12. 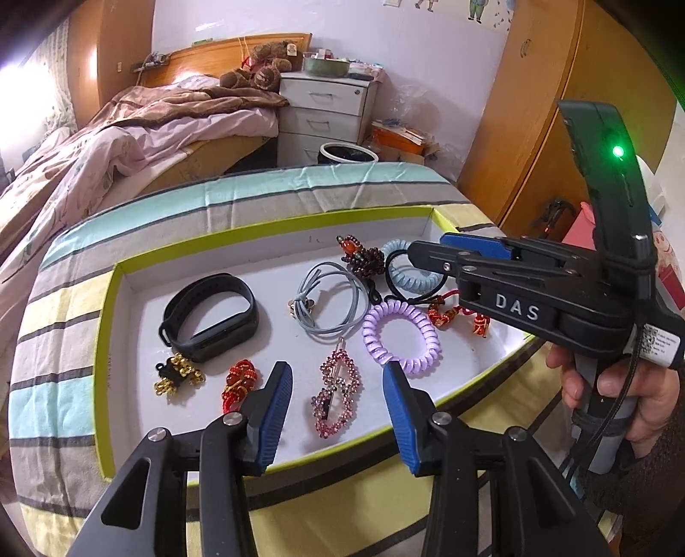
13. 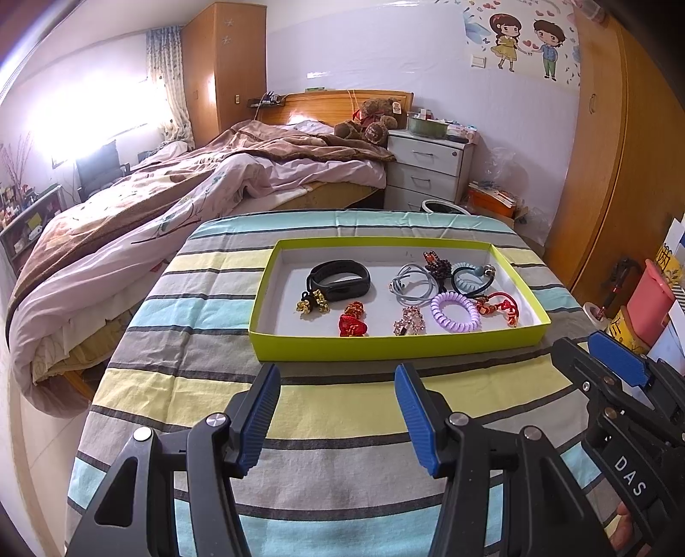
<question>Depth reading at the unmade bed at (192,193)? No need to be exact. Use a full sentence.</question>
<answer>The unmade bed at (192,193) is at a depth of 0.61 m.</answer>
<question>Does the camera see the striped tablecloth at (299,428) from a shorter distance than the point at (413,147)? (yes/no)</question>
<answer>yes</answer>
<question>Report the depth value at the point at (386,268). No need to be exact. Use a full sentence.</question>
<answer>The distance from the camera to the point at (386,268) is 0.31 m.</answer>
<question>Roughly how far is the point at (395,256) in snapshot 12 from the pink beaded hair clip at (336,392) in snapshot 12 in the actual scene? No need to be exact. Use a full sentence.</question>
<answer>distance from the point at (395,256) in snapshot 12 to the pink beaded hair clip at (336,392) in snapshot 12 is roughly 0.12 m</answer>
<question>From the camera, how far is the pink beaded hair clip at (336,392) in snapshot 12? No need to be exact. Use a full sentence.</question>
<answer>The camera is separated from the pink beaded hair clip at (336,392) in snapshot 12 by 0.14 m.</answer>
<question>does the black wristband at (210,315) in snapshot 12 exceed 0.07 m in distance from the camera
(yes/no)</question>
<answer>yes</answer>
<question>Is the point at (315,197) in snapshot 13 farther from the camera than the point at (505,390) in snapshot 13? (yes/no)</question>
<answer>yes</answer>
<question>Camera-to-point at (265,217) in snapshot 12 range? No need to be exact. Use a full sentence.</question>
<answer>The depth of the point at (265,217) in snapshot 12 is 0.24 m.</answer>
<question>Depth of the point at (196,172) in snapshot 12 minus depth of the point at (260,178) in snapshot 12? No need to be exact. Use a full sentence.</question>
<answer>The additional distance from the camera to the point at (196,172) in snapshot 12, beyond the point at (260,178) in snapshot 12, is 0.42 m.</answer>
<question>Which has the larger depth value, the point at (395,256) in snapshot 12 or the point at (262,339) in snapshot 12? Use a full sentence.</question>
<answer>Of the point at (395,256) in snapshot 12 and the point at (262,339) in snapshot 12, the one with the larger depth is the point at (395,256) in snapshot 12.</answer>
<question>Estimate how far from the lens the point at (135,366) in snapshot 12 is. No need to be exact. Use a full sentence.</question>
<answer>The distance between the camera and the point at (135,366) in snapshot 12 comes out to 0.13 m.</answer>
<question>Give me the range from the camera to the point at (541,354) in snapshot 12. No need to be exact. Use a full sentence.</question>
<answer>The camera sees the point at (541,354) in snapshot 12 at a depth of 0.18 m.</answer>
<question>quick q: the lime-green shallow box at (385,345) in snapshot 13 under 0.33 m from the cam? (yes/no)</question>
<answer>yes</answer>
